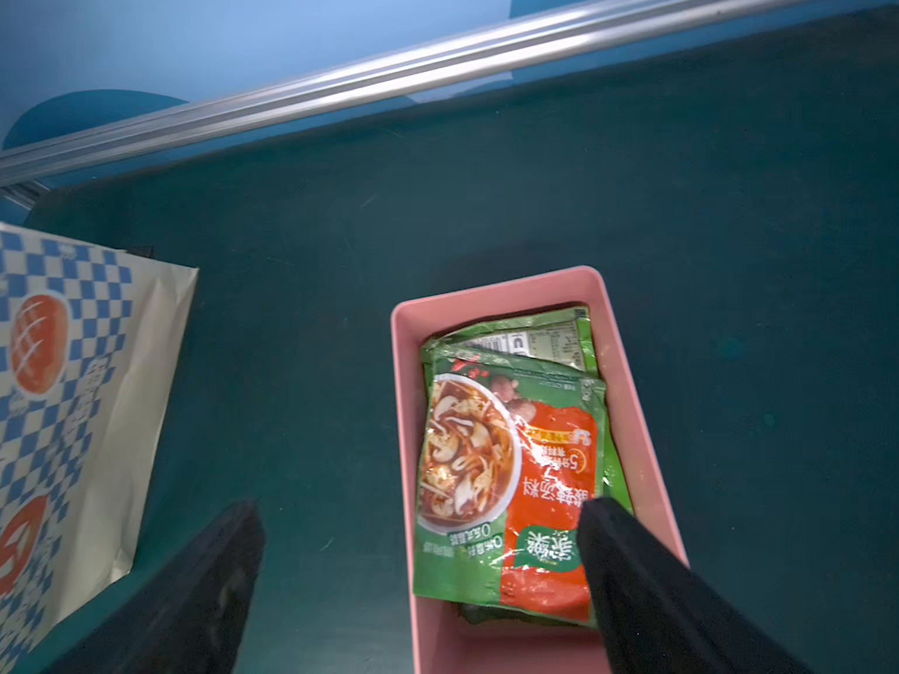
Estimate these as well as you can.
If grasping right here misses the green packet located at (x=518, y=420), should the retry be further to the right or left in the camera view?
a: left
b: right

b

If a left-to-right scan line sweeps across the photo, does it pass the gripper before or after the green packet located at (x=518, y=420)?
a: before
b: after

a

